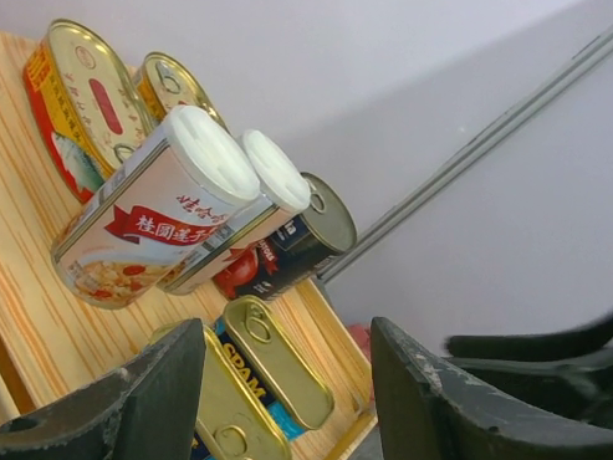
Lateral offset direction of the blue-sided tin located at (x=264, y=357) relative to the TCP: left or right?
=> left
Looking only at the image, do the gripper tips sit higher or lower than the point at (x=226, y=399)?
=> higher
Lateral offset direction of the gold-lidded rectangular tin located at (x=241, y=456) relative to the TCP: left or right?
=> left
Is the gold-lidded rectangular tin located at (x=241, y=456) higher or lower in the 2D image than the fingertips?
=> lower
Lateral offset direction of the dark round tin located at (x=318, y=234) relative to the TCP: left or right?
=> right
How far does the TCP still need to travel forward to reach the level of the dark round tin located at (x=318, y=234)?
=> about 16.8 cm
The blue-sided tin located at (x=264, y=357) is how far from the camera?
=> about 31.7 cm
